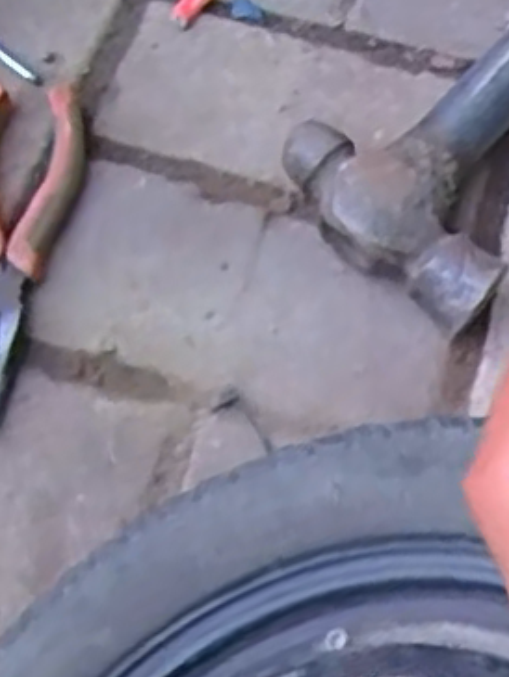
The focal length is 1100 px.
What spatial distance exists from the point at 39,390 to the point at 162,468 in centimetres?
6.0

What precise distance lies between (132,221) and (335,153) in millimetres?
98

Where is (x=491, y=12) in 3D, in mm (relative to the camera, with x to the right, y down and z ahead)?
(118, -163, 527)

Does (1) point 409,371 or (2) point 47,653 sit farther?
(1) point 409,371

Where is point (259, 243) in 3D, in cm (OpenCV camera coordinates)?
(0.2, -4.2, 49.0)

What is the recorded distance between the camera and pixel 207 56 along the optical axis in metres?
0.53

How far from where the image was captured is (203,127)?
0.51 m

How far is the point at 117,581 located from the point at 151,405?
105mm

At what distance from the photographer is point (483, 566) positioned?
0.33 meters

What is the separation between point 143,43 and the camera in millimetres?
528

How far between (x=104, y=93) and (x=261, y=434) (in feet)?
0.59

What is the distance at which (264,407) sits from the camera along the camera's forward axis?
46.4 cm

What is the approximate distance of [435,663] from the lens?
1.011 ft

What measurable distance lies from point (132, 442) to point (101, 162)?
5.22 inches

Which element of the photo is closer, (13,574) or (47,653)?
(47,653)

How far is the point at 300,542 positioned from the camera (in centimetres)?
35.7

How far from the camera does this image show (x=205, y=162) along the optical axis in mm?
507

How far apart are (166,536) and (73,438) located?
98 millimetres

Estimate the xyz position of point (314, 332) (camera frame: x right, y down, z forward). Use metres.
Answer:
(0.026, -0.003, 0.474)

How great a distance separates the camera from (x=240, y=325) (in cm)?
47.8
